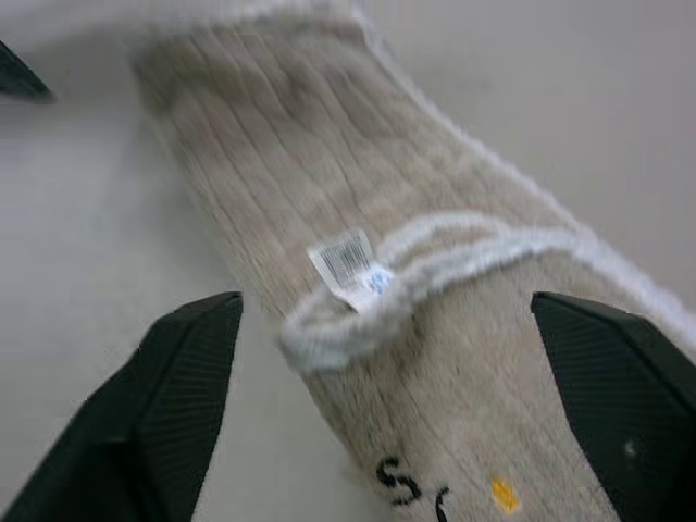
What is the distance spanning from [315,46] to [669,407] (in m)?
0.217

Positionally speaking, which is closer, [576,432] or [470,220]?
[576,432]

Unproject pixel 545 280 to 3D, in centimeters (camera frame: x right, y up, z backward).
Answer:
(7.1, -0.7, -15.0)

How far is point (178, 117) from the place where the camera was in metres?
0.192

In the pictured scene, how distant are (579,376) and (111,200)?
0.628 ft

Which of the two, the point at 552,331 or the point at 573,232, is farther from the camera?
the point at 573,232

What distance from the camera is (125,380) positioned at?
0.062 metres

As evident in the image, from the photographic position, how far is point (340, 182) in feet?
0.589

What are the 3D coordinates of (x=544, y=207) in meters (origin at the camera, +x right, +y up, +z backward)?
(0.082, 0.022, -0.174)

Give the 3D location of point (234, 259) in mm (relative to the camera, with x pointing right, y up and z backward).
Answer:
(-42, 1, -169)

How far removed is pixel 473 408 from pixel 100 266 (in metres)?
0.154

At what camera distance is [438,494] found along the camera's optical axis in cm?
12.1

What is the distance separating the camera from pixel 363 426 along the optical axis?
128mm

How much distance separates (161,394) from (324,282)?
0.095 meters

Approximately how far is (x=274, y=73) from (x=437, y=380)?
0.514 ft

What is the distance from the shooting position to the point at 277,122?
0.193m

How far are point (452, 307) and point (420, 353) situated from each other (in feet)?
0.066

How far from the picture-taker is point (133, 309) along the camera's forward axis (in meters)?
0.167

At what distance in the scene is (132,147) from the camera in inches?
8.04

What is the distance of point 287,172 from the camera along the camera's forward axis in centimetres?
18.1
